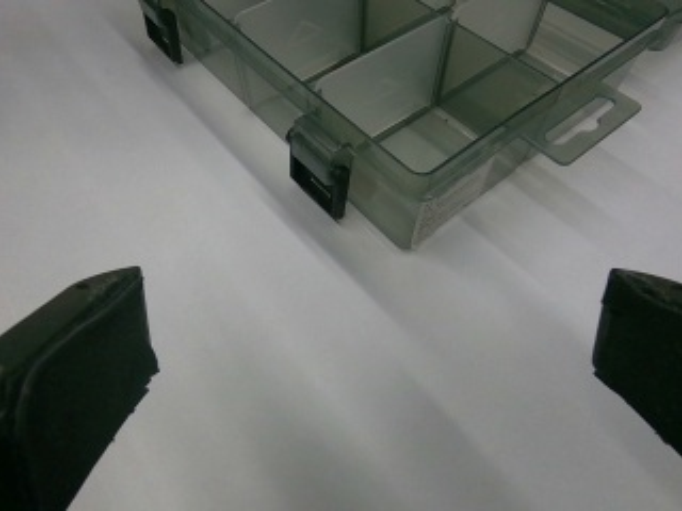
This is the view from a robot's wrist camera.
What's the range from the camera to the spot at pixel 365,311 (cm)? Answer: About 15.0 cm.
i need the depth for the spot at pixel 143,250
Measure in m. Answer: About 0.162 m.
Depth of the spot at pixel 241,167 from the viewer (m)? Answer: About 0.182 m.
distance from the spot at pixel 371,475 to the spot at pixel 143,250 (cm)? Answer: About 10.6 cm.
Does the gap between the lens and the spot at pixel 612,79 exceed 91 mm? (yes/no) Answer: Yes.
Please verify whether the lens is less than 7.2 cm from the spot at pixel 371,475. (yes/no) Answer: No.
